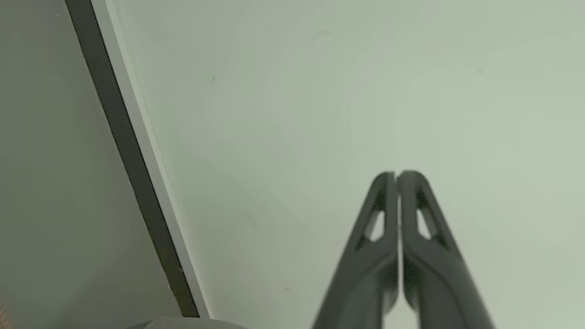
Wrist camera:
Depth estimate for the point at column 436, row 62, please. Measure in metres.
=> The point at column 436, row 62 sits about 0.597 metres away.
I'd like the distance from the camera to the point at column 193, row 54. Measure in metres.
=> 0.686 metres, roughly.
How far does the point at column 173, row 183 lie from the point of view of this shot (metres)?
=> Maybe 0.839 metres.
